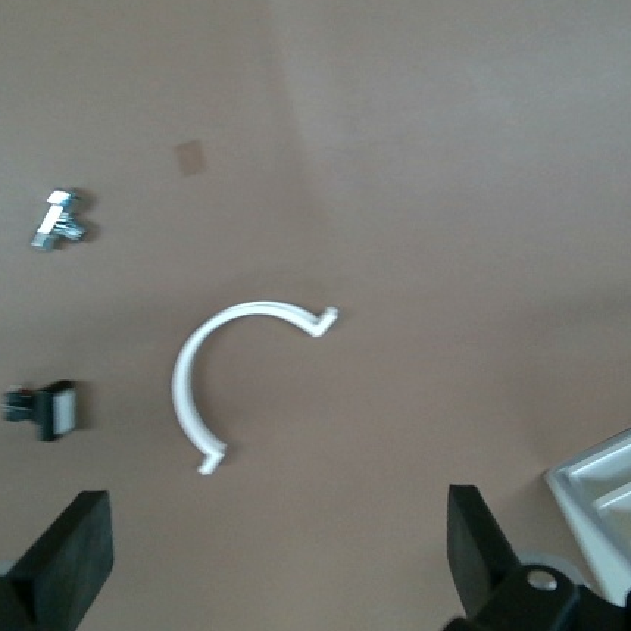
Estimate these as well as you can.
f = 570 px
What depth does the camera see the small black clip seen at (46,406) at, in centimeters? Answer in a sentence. Seen from the camera, the small black clip seen at (46,406) lies at a depth of 51.8 cm.
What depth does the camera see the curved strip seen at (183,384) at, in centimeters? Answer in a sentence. Seen from the camera, the curved strip seen at (183,384) lies at a depth of 53.7 cm.
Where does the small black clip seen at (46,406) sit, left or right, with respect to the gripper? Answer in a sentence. The small black clip seen at (46,406) is positioned to the gripper's left.
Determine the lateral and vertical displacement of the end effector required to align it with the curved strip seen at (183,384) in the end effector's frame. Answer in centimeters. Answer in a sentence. The alignment correction needed for the curved strip seen at (183,384) in the gripper's own frame is 11.7 cm to the left and 6.5 cm down.
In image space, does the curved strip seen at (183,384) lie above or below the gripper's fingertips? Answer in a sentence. The curved strip seen at (183,384) appears above the gripper's fingertips in the 2D image.
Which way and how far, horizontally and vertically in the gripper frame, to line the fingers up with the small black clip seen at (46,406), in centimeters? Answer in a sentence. To line the gripper up with the small black clip seen at (46,406) in its own frame, it should move 23.8 cm to the left and 8.0 cm down.
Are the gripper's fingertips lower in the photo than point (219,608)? No.
